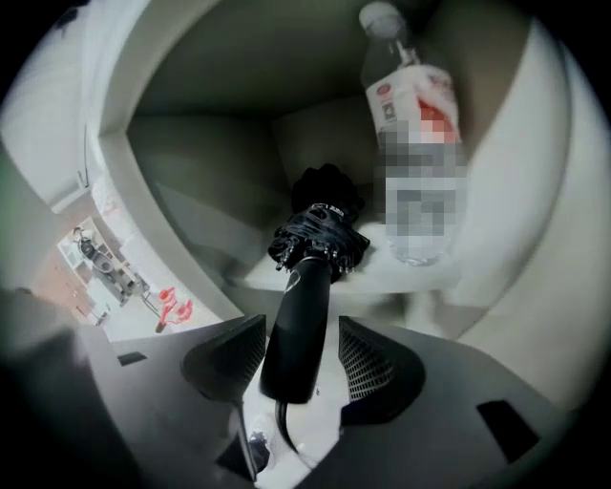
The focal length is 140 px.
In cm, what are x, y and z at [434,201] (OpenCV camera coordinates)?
(10.4, -3.5, 8.9)

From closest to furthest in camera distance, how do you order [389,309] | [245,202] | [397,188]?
[397,188] → [245,202] → [389,309]

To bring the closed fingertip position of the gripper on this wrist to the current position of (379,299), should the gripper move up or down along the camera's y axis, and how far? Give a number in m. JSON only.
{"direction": "down", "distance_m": 0.086}

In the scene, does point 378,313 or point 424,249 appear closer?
point 424,249

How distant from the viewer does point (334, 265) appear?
137 mm

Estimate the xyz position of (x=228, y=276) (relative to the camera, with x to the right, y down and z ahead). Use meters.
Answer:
(-0.108, 0.046, 0.188)

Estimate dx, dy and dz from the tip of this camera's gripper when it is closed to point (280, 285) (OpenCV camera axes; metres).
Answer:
(-0.024, -0.002, 0.069)

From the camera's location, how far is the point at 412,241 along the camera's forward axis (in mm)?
121

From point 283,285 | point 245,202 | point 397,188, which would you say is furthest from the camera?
point 245,202

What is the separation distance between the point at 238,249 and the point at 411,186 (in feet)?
0.747

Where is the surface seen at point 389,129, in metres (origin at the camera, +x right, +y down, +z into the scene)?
(0.061, -0.084, 0.080)

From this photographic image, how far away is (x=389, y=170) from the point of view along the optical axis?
0.102 meters

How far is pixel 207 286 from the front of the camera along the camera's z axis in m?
0.150

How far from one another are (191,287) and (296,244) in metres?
0.128

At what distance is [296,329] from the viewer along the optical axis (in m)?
0.096

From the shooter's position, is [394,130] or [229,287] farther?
[229,287]

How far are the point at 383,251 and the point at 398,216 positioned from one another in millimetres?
58

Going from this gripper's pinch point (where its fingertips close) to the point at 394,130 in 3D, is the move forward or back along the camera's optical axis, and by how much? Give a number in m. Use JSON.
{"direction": "back", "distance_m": 0.030}

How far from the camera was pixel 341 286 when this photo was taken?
0.152m

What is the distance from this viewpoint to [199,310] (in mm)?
148

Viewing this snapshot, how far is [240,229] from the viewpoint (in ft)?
0.714

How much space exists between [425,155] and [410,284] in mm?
122

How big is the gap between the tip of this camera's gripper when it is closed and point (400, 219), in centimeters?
12.3

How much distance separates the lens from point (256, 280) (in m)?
0.188

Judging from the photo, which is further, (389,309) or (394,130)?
(389,309)

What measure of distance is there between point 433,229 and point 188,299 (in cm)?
26.7

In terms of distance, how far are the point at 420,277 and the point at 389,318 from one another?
8.96 inches
